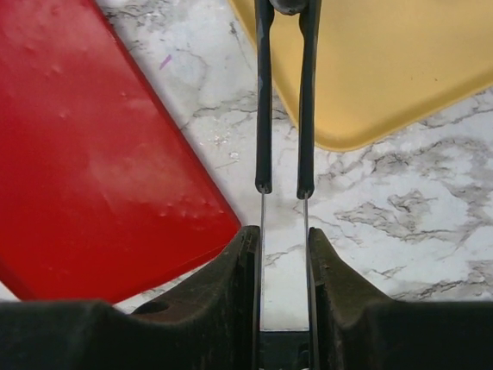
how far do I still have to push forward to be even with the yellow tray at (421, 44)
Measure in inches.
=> 5.4
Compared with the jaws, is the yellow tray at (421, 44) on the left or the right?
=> right
